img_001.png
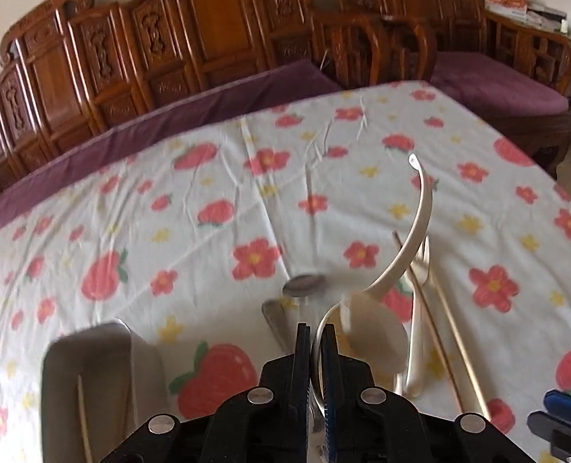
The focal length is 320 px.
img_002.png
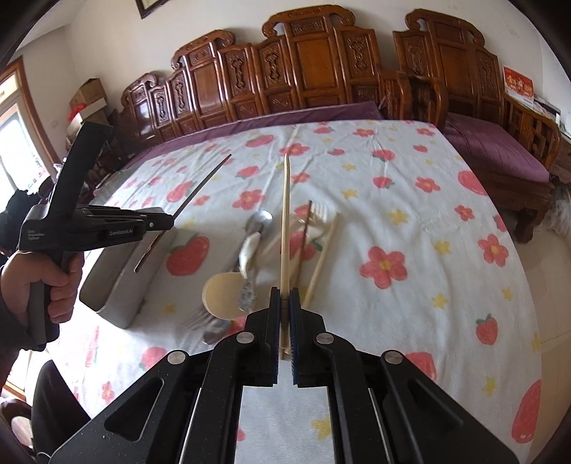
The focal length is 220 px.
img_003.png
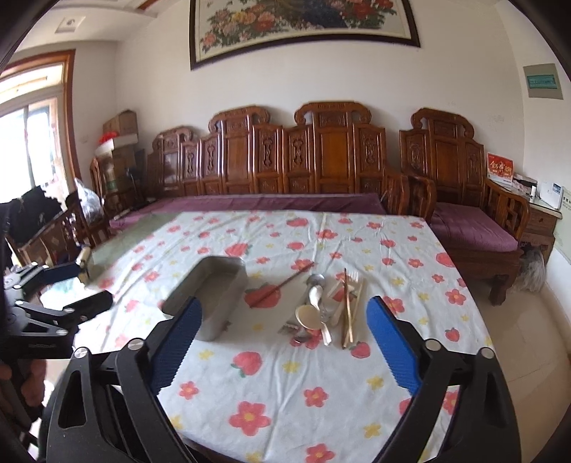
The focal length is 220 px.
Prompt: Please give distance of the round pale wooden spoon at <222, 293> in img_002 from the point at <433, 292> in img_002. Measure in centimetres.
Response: 22.5cm

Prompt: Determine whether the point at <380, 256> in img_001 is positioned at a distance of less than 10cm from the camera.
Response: No

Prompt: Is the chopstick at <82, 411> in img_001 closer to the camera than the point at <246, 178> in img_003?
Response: Yes

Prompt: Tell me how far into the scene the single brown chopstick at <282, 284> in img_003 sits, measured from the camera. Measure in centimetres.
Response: 49.4cm

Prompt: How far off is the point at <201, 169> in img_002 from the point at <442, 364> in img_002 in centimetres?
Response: 59.9cm

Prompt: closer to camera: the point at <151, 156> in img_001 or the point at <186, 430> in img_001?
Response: The point at <186, 430> in img_001

